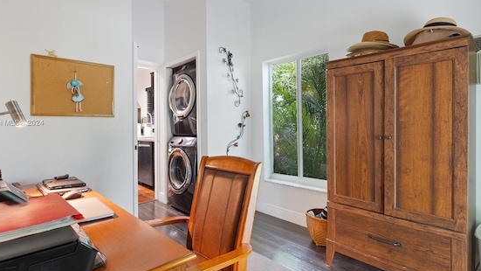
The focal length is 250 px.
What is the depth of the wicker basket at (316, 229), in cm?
243.0
